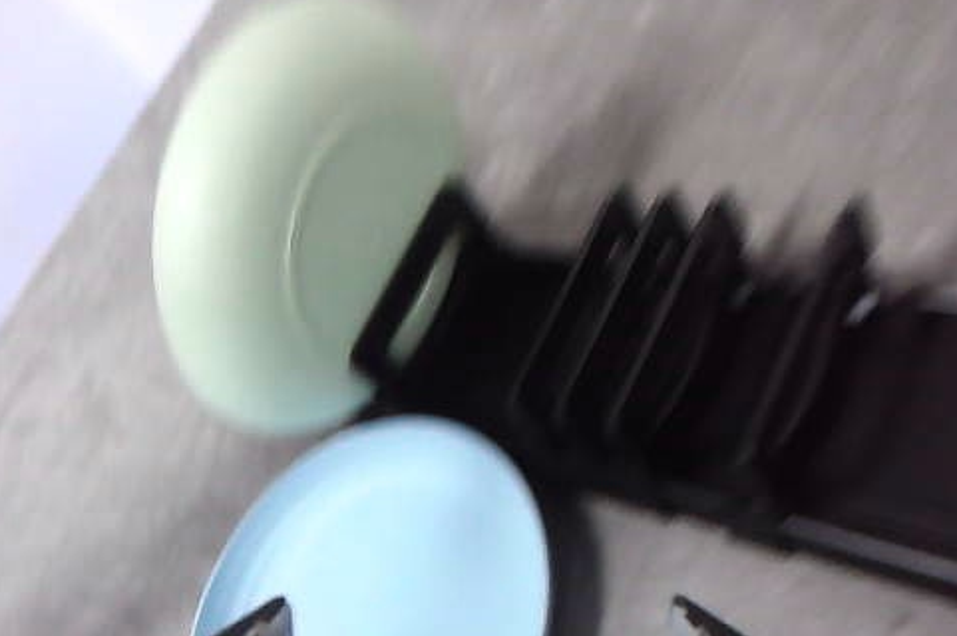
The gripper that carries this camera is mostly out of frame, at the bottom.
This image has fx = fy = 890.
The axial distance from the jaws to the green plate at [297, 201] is 24 cm.
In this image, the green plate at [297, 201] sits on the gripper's left.
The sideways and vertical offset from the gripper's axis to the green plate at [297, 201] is 7 cm left and 4 cm up.
